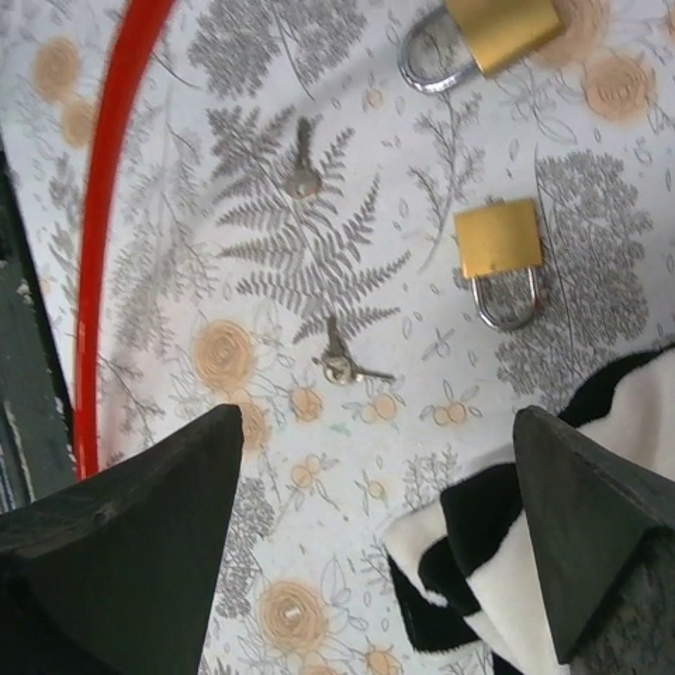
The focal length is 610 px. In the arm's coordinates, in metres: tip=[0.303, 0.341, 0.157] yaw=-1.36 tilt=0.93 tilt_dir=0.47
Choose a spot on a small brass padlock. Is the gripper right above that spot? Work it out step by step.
Small brass padlock: at (497, 228)
Spot straight below the gripper: (483, 386)
Error right in the picture: about 0.009 m
Error up in the picture: about 0.073 m
Picture right, in the arm's axes = (cos(yaw), sin(yaw)) = (cos(-1.36), sin(-1.36)) = (0.209, -0.978)
Picture up, in the arm's axes = (-sin(yaw), cos(yaw)) = (0.978, 0.209)
Move = error right * picture right + error up * picture up = 0.009 * (0.209, -0.978) + 0.073 * (0.978, 0.209) = (0.073, 0.006) m
Goal = tip + move = (0.303, 0.341) + (0.073, 0.006) = (0.376, 0.347) m
Length of the move = sqrt(0.073^2 + 0.006^2) = 0.073 m
Lined up (within 0.02 m)? 0.073 >= 0.02, so no
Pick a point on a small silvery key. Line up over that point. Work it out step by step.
Small silvery key: at (343, 373)
Spot straight below the gripper: (483, 386)
Error right in the picture: about -0.071 m
Error up in the picture: about 0.006 m
Picture right, in the arm's axes = (cos(yaw), sin(yaw)) = (cos(-1.36), sin(-1.36)) = (0.209, -0.978)
Picture up, in the arm's axes = (-sin(yaw), cos(yaw)) = (0.978, 0.209)
Move = error right * picture right + error up * picture up = -0.071 * (0.209, -0.978) + 0.006 * (0.978, 0.209) = (-0.009, 0.071) m
Goal = tip + move = (0.303, 0.341) + (-0.009, 0.071) = (0.294, 0.412) m
Length of the move = sqrt((-0.009)^2 + 0.071^2) = 0.072 m
Lined up before moving (within 0.02 m)? 0.072 >= 0.02, so no
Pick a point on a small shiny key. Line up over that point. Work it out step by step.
Small shiny key: at (303, 183)
Spot straight below the gripper: (483, 386)
Error right in the picture: about -0.095 m
Error up in the picture: about 0.106 m
Picture right, in the arm's axes = (cos(yaw), sin(yaw)) = (cos(-1.36), sin(-1.36)) = (0.209, -0.978)
Picture up, in the arm's axes = (-sin(yaw), cos(yaw)) = (0.978, 0.209)
Move = error right * picture right + error up * picture up = -0.095 * (0.209, -0.978) + 0.106 * (0.978, 0.209) = (0.084, 0.115) m
Goal = tip + move = (0.303, 0.341) + (0.084, 0.115) = (0.387, 0.456) m
Length of the move = sqrt(0.084^2 + 0.115^2) = 0.142 m
Lined up before moving (within 0.02 m)? 0.142 >= 0.02, so no
